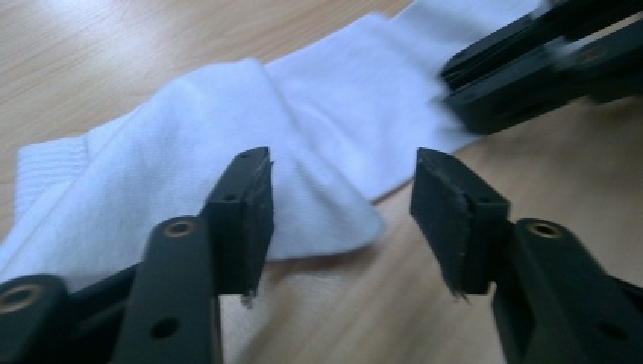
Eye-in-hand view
I'm checking: the sock near <228, 129> further than 7 inches from the camera?
(A) No
(B) Yes
A
Is the point at <247, 244> set back farther from the camera than the point at <420, 329>?
(A) No
(B) Yes
A
So how far away from us is the point at <534, 191> in this picture?
(A) 5.3 inches
(B) 11.1 inches
A
